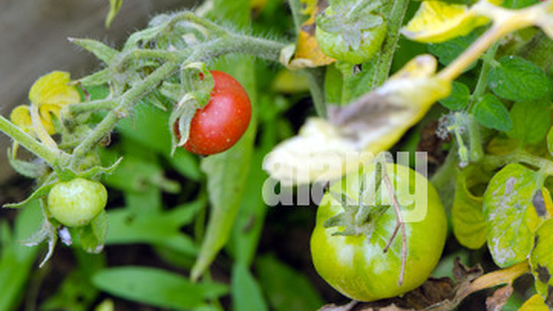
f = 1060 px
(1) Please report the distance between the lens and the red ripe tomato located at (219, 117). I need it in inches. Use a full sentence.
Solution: The depth of the red ripe tomato located at (219, 117) is 12.3 in.
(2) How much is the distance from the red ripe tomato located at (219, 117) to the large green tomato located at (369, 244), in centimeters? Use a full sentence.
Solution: A string stretched from the red ripe tomato located at (219, 117) to the large green tomato located at (369, 244) would measure 5.8 cm.
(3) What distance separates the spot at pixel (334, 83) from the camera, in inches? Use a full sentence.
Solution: Looking through the camera, the spot at pixel (334, 83) is about 14.0 in away.
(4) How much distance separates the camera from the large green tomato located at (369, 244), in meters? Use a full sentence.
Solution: The large green tomato located at (369, 244) sits 0.310 m from the camera.
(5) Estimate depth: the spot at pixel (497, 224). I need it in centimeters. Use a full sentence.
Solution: The camera sees the spot at pixel (497, 224) at a depth of 31.8 cm.
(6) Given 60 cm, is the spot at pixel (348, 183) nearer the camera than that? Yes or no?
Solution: yes
